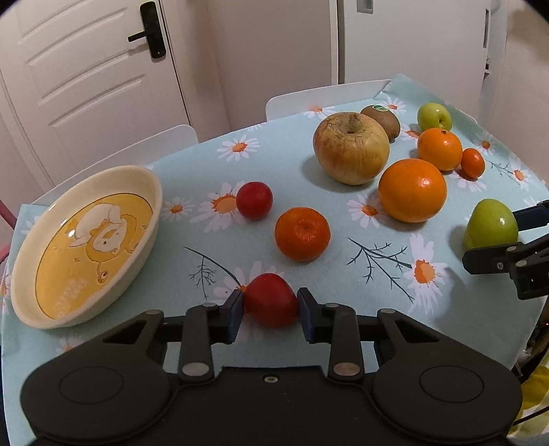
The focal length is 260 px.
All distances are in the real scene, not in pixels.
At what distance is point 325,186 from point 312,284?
0.108 m

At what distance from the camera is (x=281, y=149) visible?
0.292m

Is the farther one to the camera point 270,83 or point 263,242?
point 270,83

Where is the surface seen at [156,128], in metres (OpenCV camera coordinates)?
(-0.529, -0.500, 1.021)

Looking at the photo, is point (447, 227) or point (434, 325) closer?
point (434, 325)

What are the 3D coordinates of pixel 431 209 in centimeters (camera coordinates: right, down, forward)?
(12.6, -2.2, 17.3)

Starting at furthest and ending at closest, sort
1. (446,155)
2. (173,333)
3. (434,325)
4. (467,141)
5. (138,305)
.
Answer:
(467,141) > (446,155) > (138,305) > (434,325) > (173,333)

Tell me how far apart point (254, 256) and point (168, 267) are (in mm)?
71

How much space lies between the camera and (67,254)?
20.8 centimetres

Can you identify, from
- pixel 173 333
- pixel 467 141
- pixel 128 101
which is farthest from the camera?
pixel 128 101

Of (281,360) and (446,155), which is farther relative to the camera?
(446,155)

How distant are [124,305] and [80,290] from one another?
54mm

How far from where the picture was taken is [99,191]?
0.837 ft

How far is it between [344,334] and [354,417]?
0.037 m

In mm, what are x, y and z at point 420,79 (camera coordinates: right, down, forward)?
(394, -418, 496)

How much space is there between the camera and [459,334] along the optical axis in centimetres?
13.2

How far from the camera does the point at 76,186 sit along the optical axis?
0.796 ft

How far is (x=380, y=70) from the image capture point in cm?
43.6

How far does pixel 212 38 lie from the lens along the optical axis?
2.740 feet

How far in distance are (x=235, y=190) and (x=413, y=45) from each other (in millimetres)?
584

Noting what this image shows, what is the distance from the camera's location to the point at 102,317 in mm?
166

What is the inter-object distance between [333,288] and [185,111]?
1149 mm

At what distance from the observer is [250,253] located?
0.197 m
